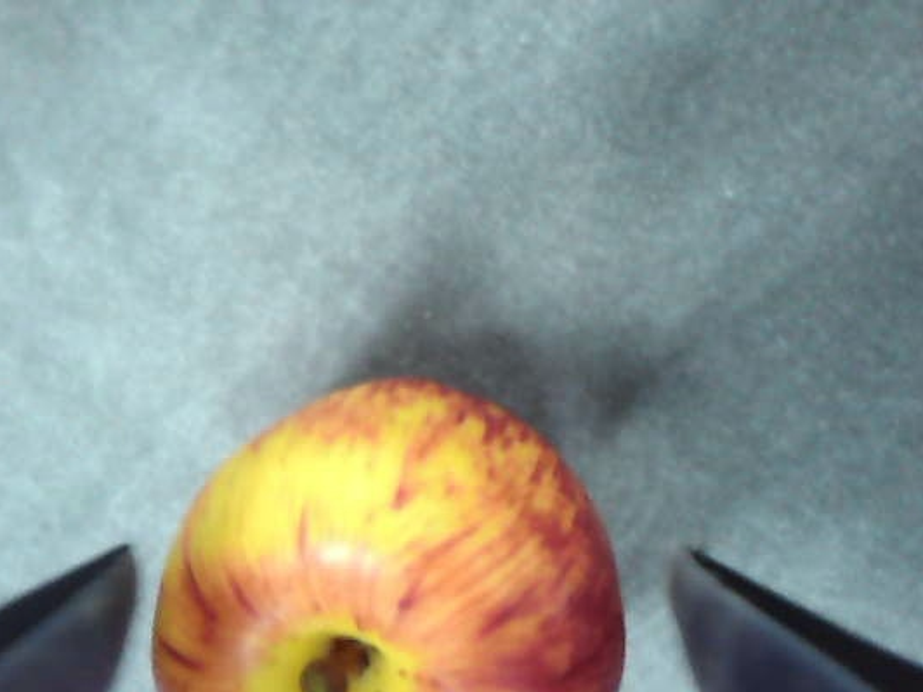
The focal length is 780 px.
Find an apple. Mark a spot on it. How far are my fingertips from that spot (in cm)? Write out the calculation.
Where the fingertips would meet: pixel (412, 564), depth ≈ 13.4 cm
Apple: pixel (389, 588), depth ≈ 10.0 cm
Forward = object depth - fingertip depth = 10.0 - 13.4 = -3.4 cm
Right of the fingertips ≈ -0.3 cm
Down from the fingertips ≈ -0.3 cm
Straight-line distance = √(forward² + right² + down²) = √((-3.4)² + (-0.3)² + (-0.3)²) = 3.4 cm
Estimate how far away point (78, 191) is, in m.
0.166
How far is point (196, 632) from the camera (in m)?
0.109
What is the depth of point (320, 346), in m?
0.165
